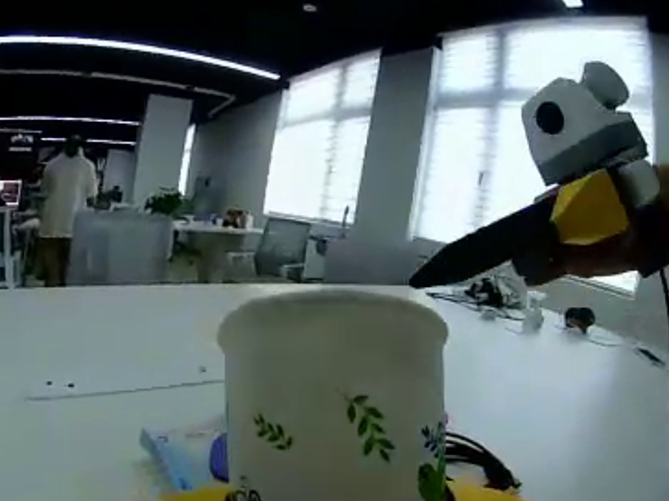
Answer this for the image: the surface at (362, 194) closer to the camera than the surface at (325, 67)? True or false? True.
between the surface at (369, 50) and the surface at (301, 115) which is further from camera The surface at (301, 115).
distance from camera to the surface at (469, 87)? Approx. 2.69 metres.
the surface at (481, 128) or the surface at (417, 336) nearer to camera The surface at (417, 336).
